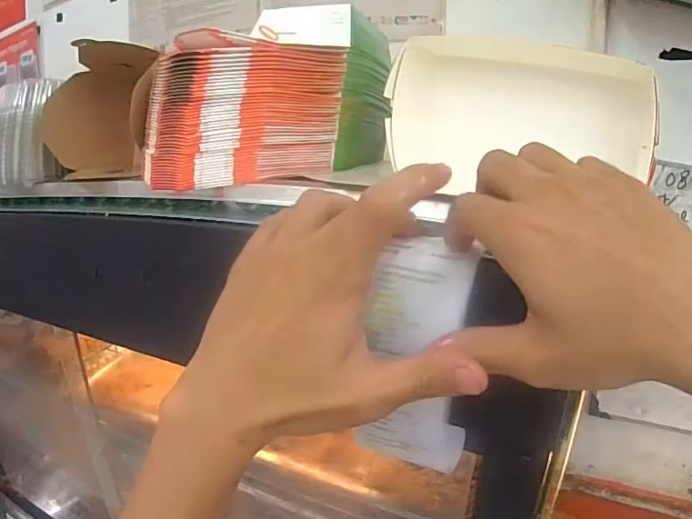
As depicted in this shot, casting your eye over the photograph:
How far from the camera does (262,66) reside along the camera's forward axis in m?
0.35

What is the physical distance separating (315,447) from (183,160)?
31.2cm

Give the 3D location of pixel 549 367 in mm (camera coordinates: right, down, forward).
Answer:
(78, 39, 201)

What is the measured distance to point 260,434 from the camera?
0.23 metres

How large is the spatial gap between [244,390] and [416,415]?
0.09 m

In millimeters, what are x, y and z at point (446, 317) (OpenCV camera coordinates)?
(48, 27, 266)

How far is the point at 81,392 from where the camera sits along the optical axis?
0.51m

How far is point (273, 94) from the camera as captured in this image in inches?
14.26

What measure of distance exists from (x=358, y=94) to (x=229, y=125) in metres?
0.15

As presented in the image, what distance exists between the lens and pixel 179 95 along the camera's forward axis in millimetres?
351

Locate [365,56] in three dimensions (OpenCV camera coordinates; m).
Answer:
(0.016, -0.183, 0.476)

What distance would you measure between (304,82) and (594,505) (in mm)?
811

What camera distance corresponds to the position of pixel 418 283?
0.899ft

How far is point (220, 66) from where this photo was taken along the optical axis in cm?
34.7

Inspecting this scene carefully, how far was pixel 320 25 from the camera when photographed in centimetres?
46.6

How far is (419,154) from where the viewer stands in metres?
0.44
